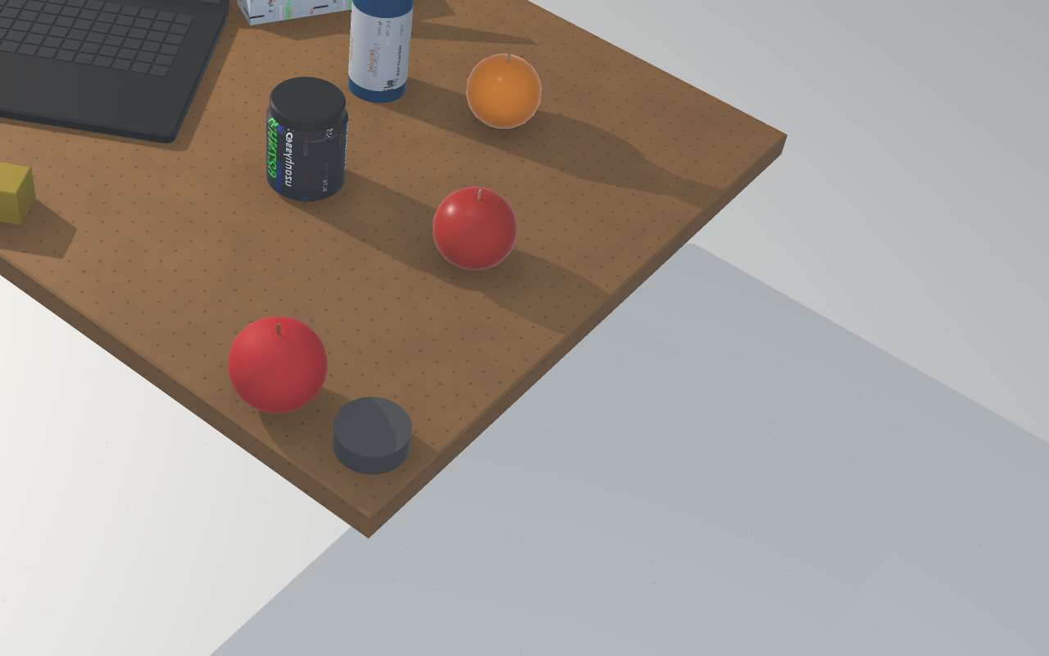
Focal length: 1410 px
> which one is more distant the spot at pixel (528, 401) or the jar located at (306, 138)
The spot at pixel (528, 401).
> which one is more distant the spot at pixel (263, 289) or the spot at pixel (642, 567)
The spot at pixel (642, 567).
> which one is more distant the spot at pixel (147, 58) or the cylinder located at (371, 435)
The spot at pixel (147, 58).
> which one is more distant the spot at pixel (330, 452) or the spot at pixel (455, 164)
The spot at pixel (455, 164).
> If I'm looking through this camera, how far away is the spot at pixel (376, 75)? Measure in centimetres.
143 centimetres.
